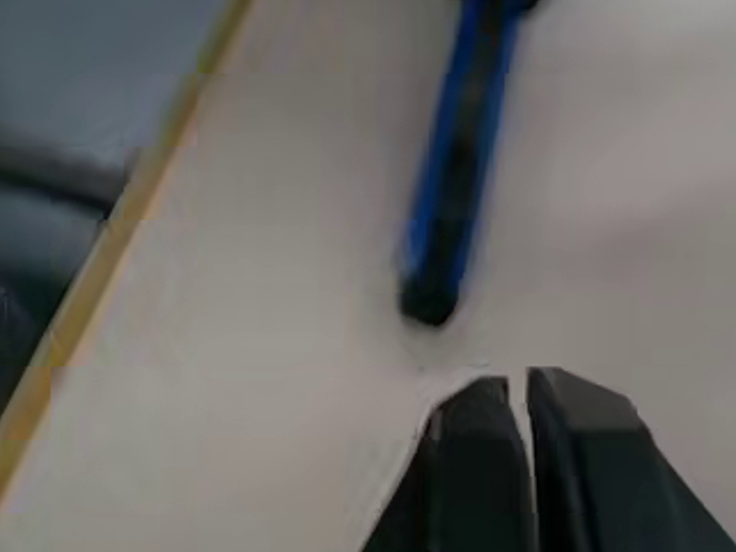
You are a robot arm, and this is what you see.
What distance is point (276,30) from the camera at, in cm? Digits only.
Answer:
20.3
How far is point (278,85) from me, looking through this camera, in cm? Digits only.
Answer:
19.6
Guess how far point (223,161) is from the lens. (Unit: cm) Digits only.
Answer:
18.5
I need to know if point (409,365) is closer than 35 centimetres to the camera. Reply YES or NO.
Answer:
YES
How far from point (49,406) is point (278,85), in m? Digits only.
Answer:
0.080
